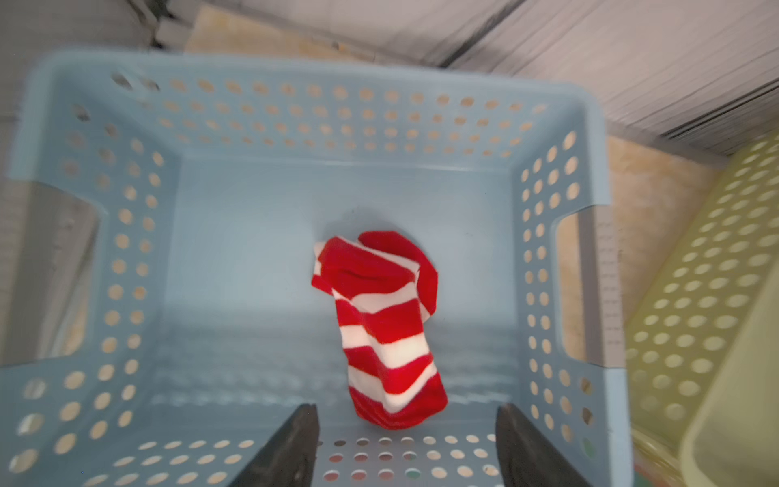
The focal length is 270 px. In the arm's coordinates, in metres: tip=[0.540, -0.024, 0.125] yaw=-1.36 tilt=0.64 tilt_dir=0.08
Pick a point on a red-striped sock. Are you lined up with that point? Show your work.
Red-striped sock: pixel (379, 321)
Where the gripper would land, going straight down: (389, 372)
Gap right in the picture ≈ -0.006 m
Gap up in the picture ≈ 0.026 m
Picture right, in the arm's axes = (cos(yaw), sin(yaw)) = (cos(-1.36), sin(-1.36)) = (0.209, -0.978)
Picture up, in the arm's axes = (-sin(yaw), cos(yaw)) = (0.978, 0.209)
Move = gap right · picture right + gap up · picture up = -0.006 · (0.209, -0.978) + 0.026 · (0.978, 0.209) = (0.024, 0.011) m
New position = tip + move = (0.540, -0.024) + (0.024, 0.011) = (0.564, -0.013) m
Length of the move = √(0.024² + 0.011²) = 0.026 m
Lined up (within 0.02 m)? 0.026 ≥ 0.02, so no
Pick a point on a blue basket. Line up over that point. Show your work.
Blue basket: pixel (337, 122)
Where the gripper would land, going straight down: (389, 372)
Gap right in the picture ≈ -0.034 m
Gap up in the picture ≈ 0.145 m
Picture right, in the arm's axes = (cos(yaw), sin(yaw)) = (cos(-1.36), sin(-1.36)) = (0.209, -0.978)
Picture up, in the arm's axes = (-sin(yaw), cos(yaw)) = (0.978, 0.209)
Move = gap right · picture right + gap up · picture up = -0.034 · (0.209, -0.978) + 0.145 · (0.978, 0.209) = (0.135, 0.064) m
New position = tip + move = (0.540, -0.024) + (0.135, 0.064) = (0.675, 0.040) m
Length of the move = √(0.135² + 0.064²) = 0.149 m
Lined up to begin with (within 0.02 m)? 0.149 ≥ 0.02, so no
